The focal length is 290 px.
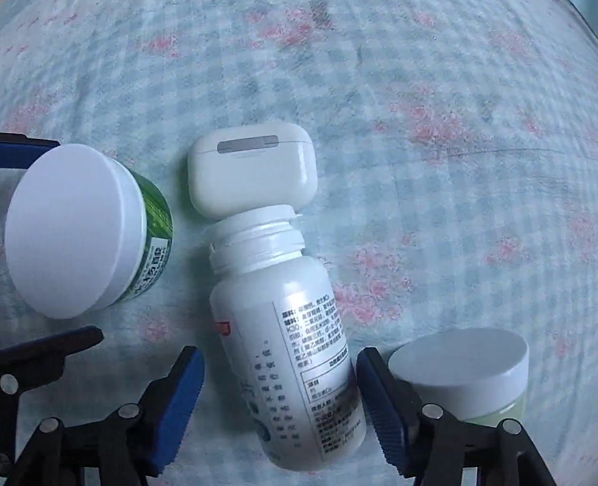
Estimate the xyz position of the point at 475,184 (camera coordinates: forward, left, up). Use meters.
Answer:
(0.140, -0.099, 0.035)

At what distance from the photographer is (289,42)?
0.14 m

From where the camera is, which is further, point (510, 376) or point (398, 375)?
point (398, 375)

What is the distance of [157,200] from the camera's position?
0.383 feet

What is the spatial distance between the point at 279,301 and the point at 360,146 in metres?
0.09

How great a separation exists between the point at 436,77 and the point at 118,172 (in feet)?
0.58

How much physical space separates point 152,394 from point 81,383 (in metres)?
0.10

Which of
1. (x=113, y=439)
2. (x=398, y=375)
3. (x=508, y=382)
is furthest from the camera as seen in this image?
(x=398, y=375)

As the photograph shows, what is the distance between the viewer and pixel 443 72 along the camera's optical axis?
0.14 metres

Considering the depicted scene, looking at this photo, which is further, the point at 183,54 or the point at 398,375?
the point at 183,54

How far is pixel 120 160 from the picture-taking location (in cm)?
13.0

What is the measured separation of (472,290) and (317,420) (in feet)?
0.35

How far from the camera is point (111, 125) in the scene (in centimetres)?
13.0

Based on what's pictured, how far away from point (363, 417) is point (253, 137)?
126 millimetres

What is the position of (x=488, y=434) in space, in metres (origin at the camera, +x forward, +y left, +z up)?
(0.059, -0.059, -0.054)

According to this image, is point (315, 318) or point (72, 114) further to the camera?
point (72, 114)

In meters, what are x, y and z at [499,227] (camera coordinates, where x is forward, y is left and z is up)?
(0.140, -0.115, 0.013)

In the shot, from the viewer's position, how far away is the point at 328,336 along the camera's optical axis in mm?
95

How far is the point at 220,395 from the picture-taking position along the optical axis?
0.414 ft

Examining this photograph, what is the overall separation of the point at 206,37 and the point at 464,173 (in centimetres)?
16.8

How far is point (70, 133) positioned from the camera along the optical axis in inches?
5.03

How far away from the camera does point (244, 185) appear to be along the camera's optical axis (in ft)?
0.38

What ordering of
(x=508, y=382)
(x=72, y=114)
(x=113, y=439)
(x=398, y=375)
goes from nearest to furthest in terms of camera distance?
(x=113, y=439)
(x=508, y=382)
(x=398, y=375)
(x=72, y=114)
